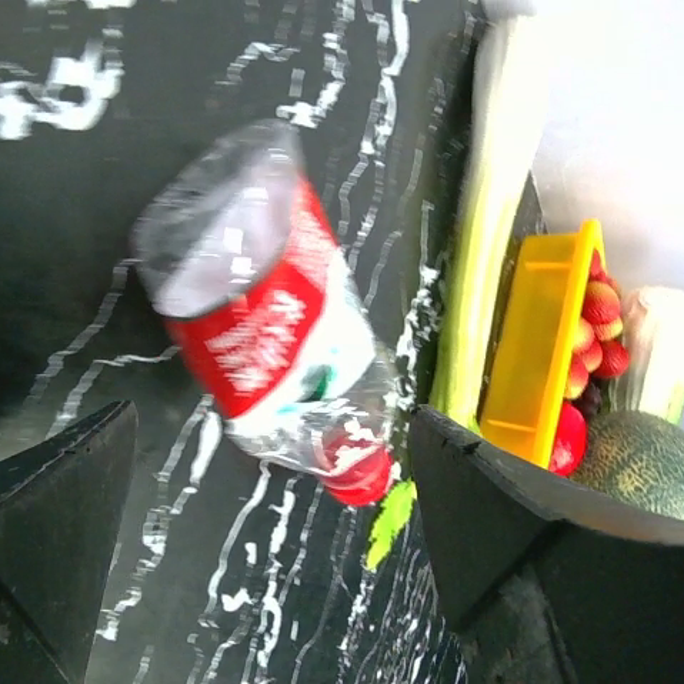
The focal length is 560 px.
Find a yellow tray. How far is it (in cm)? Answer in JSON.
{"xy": [523, 401], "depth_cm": 46.4}
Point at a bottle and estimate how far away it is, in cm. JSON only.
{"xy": [247, 277], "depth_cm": 14.7}
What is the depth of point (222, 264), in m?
0.142
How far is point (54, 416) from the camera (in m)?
0.159
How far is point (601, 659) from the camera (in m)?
0.064
